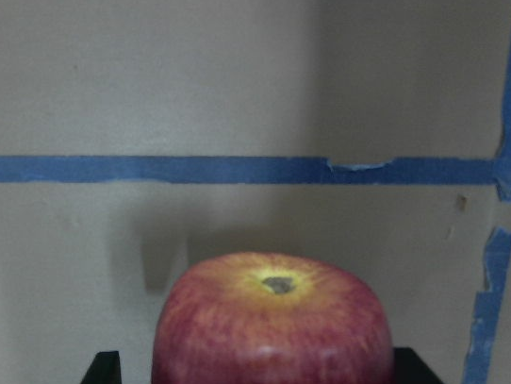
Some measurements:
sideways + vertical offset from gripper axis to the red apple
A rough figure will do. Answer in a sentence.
Adjust 1 mm to the right and 29 mm up.

